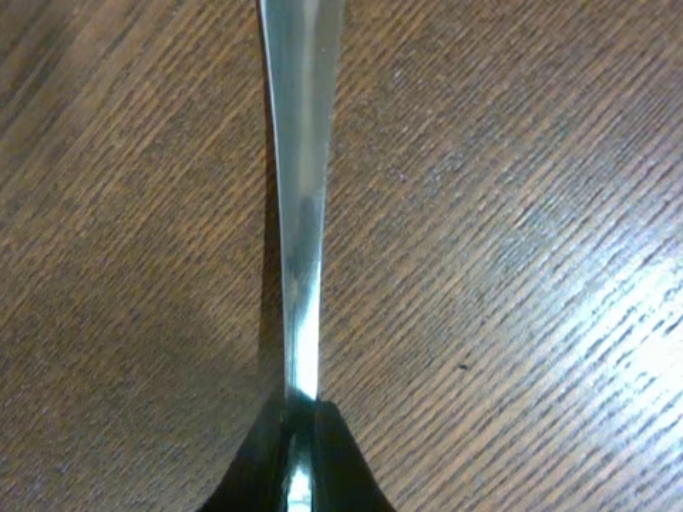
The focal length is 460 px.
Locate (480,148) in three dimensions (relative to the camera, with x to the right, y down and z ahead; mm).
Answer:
(27, -21, 94)

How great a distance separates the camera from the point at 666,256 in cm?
9.9

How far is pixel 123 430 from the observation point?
9.6 centimetres

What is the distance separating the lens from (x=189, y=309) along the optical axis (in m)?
0.094

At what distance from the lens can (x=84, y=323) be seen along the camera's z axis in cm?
9.3

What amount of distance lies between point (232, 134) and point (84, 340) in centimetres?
5.4

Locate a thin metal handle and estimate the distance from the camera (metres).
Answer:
(300, 169), 0.092 metres

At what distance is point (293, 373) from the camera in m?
0.097

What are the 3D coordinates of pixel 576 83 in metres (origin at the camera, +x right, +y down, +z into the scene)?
(0.046, -0.034, 0.094)

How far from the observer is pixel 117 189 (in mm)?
91

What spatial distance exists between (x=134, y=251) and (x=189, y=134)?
0.027 m

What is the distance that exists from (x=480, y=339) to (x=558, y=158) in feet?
0.129

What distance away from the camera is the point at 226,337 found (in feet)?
0.313

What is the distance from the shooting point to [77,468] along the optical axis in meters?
0.096

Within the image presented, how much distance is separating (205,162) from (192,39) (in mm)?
24
